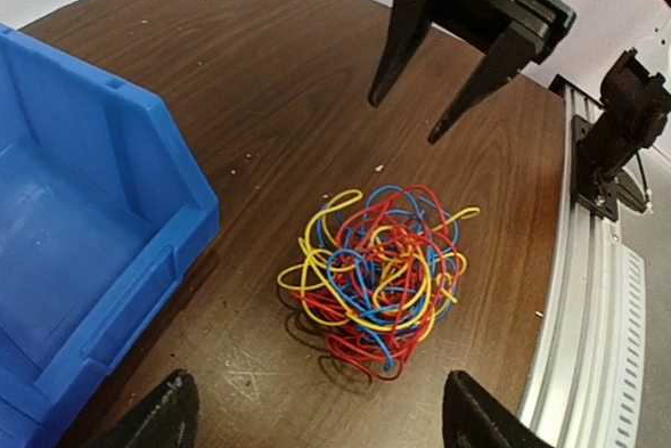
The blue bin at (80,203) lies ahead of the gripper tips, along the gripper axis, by 16.2 cm.
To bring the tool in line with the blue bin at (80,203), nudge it left.
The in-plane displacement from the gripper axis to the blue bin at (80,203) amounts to 18.0 cm left and 2.3 cm down.
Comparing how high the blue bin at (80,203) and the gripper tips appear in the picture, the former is higher.
